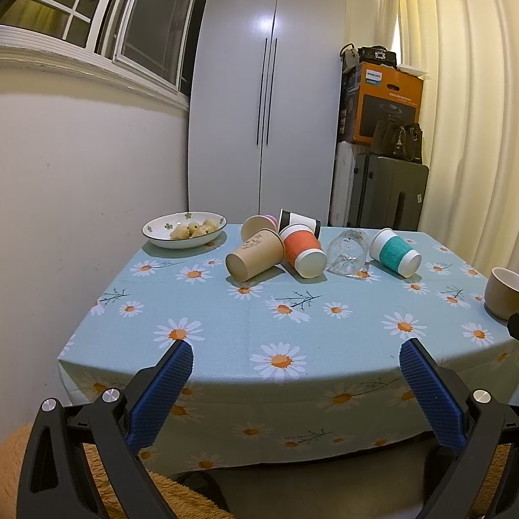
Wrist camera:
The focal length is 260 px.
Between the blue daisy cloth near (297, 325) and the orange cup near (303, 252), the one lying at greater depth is the orange cup.
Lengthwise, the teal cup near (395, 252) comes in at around 4.2 inches.
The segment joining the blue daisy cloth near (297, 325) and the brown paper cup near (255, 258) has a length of 5.3 inches.
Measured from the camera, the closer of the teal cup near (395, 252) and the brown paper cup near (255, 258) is the brown paper cup.
